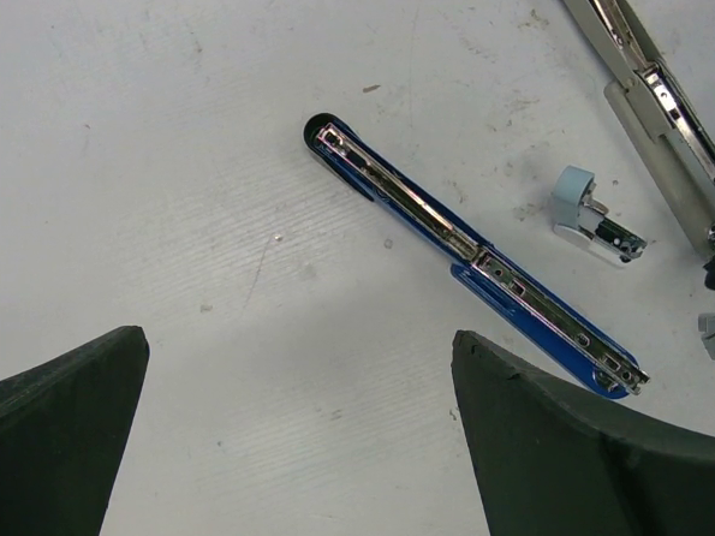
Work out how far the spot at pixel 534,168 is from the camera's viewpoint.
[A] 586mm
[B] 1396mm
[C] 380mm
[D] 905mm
[C]
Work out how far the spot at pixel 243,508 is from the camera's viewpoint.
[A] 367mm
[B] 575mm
[A]
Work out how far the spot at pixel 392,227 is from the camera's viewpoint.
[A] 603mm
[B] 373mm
[B]
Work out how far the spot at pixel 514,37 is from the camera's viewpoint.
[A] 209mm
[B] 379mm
[B]
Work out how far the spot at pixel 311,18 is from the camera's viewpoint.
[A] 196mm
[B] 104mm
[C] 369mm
[C]
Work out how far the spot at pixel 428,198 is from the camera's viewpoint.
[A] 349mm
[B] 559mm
[A]
